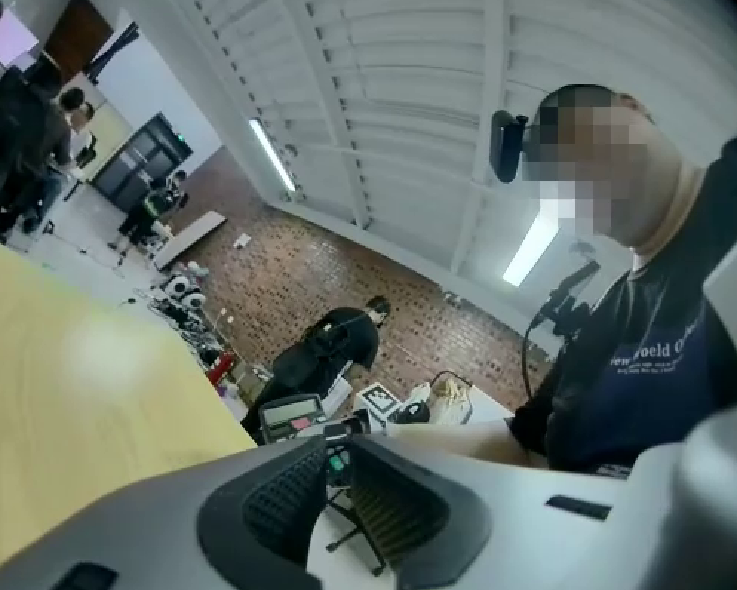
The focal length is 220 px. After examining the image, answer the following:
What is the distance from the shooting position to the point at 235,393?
1.897 meters

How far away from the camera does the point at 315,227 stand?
371.6 cm

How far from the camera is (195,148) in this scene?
5917 millimetres

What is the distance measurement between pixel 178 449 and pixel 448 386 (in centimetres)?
201.6

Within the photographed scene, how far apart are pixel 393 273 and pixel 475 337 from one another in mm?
1309

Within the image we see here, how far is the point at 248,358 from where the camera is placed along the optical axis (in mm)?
2762

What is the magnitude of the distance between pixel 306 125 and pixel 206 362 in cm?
316.2

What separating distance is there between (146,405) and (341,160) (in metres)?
2.915

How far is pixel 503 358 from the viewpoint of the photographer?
2.374 m

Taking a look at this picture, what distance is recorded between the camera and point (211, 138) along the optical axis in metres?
6.201

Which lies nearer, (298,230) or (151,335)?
(151,335)

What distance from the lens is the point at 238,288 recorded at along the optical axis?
337.1cm

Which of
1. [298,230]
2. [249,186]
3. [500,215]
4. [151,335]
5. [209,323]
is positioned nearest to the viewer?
[151,335]

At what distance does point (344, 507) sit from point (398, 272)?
2717 mm

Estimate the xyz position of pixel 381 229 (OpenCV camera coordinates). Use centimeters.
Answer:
(22.0, -103.6, 352.4)

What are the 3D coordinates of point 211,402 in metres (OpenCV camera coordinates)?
(-0.346, 0.236, 0.387)

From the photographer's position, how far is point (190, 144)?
225.19 inches

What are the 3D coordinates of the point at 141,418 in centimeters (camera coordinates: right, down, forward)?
(-33.1, 17.7, 19.8)

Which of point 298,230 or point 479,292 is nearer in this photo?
point 479,292

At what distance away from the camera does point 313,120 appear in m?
2.405

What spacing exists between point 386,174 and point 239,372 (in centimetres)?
284.4

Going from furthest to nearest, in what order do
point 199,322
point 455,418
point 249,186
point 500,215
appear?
point 249,186 > point 199,322 > point 500,215 > point 455,418

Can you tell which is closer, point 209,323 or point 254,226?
point 209,323
